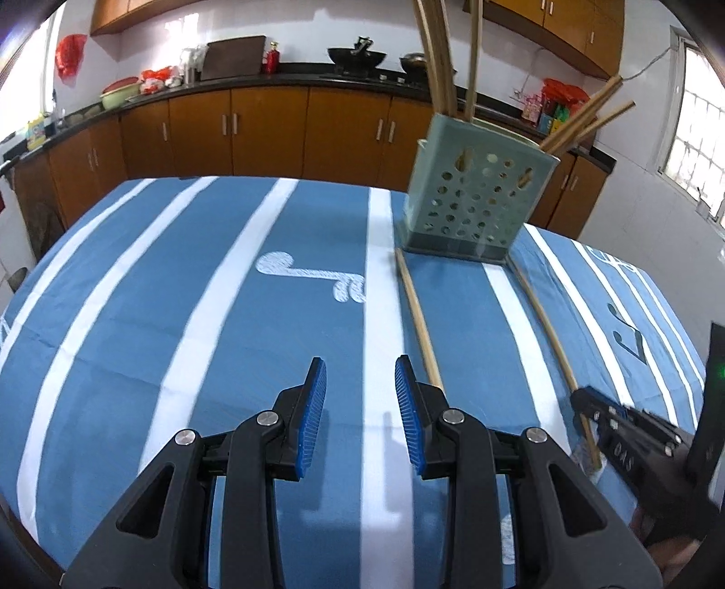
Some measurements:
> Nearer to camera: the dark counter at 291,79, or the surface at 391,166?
The dark counter at 291,79 is the nearer one.
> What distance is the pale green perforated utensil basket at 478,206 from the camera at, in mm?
I'd say 246 millimetres.
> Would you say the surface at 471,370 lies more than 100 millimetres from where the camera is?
Yes
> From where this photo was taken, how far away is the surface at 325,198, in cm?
About 34.2 centimetres from the camera.
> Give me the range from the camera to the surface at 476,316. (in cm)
Roughly 23.1 centimetres.
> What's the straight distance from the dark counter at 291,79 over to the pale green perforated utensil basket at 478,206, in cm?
That's roughly 122.3 centimetres.
